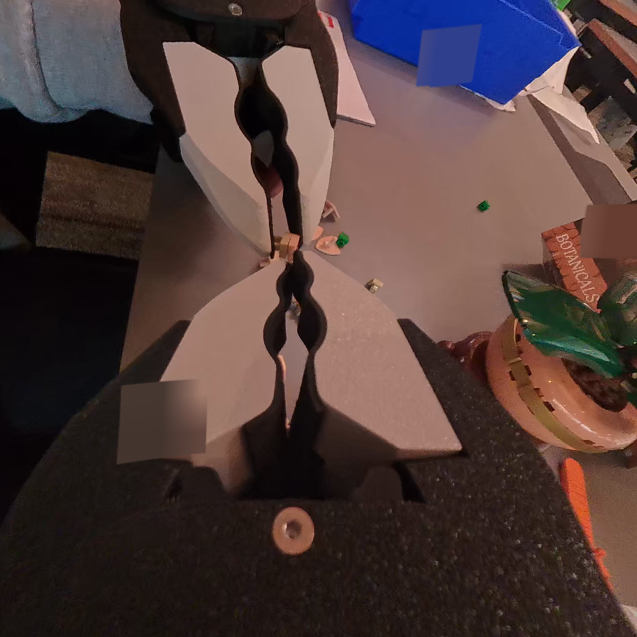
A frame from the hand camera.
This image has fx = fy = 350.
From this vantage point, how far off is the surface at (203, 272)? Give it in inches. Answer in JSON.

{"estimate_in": 8.0}

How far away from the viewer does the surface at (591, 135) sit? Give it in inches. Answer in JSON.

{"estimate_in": 24.4}

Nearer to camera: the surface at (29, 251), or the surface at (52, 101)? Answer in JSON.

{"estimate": "surface at (52, 101)"}

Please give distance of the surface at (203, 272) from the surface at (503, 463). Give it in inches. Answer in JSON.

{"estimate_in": 7.0}

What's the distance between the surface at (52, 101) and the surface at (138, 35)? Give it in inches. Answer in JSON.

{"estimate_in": 4.6}

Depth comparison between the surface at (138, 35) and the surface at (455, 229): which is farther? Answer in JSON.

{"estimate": "surface at (455, 229)"}

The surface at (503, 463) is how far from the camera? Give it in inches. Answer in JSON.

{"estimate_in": 2.6}

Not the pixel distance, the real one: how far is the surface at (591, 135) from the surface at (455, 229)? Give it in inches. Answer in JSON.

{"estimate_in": 20.0}

